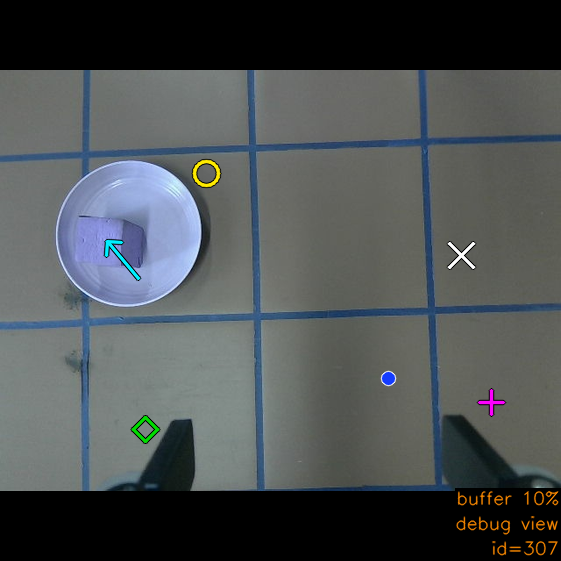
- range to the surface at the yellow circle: 577 mm
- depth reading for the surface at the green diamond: 556 mm
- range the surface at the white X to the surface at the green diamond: 497 mm
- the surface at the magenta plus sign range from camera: 547 mm
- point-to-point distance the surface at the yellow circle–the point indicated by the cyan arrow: 167 mm
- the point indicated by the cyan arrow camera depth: 505 mm
